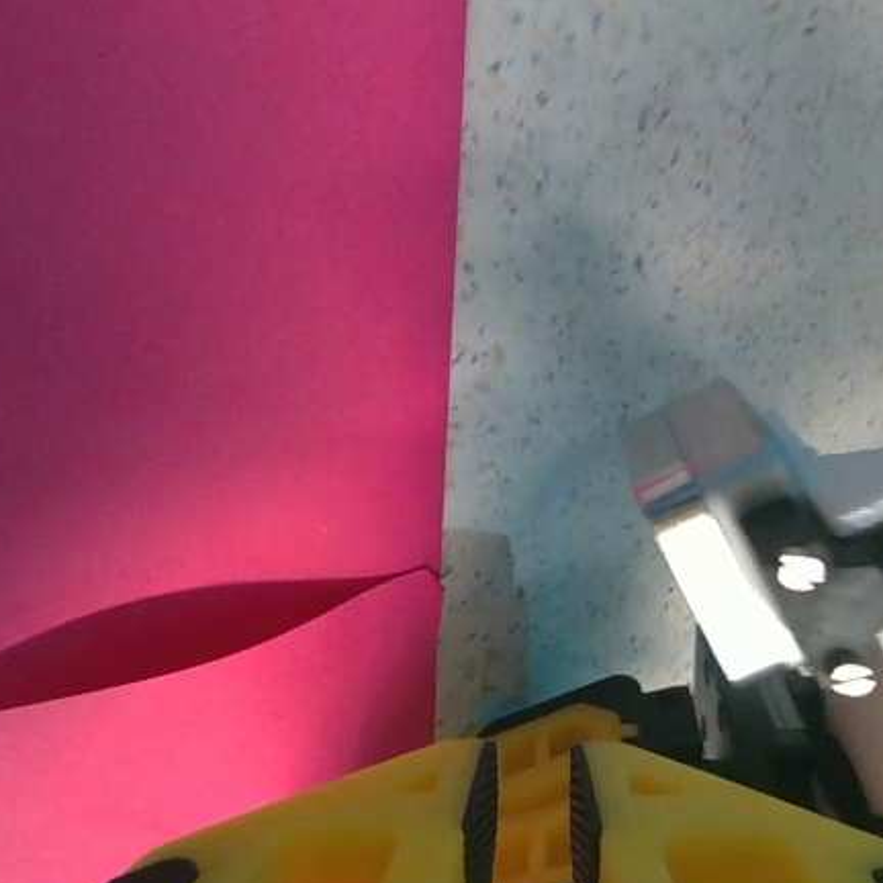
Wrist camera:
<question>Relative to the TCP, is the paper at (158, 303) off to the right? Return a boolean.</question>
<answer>False</answer>
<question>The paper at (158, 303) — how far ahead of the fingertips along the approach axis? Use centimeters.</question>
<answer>Approx. 4.2 cm</answer>
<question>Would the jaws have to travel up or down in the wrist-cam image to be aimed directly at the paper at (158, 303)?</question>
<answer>Up</answer>
